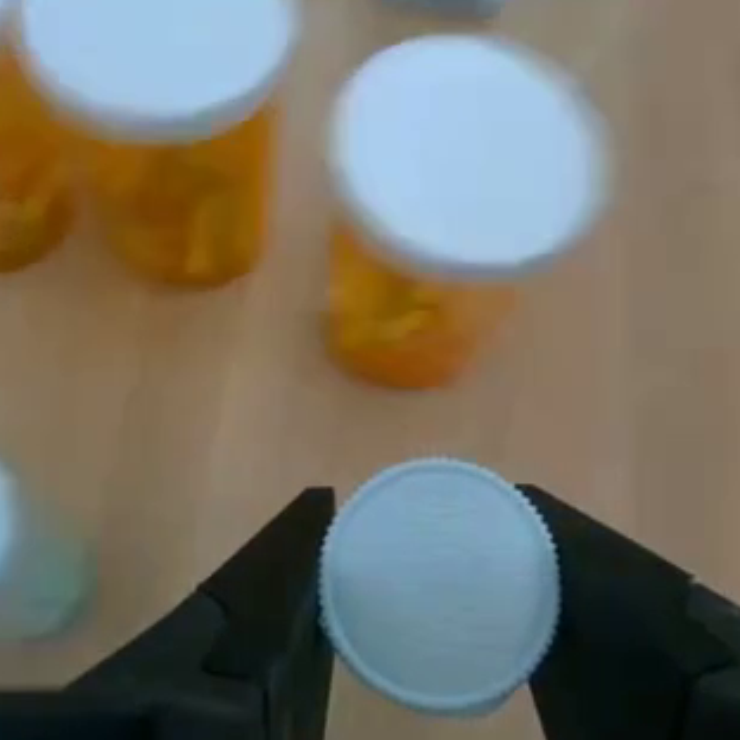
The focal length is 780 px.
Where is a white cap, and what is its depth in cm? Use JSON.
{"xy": [439, 558], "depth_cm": 8.5}
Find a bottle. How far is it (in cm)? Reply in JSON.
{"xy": [155, 48], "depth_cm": 12.2}
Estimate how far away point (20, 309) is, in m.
0.18
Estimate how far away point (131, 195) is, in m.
0.15
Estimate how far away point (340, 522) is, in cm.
8.6
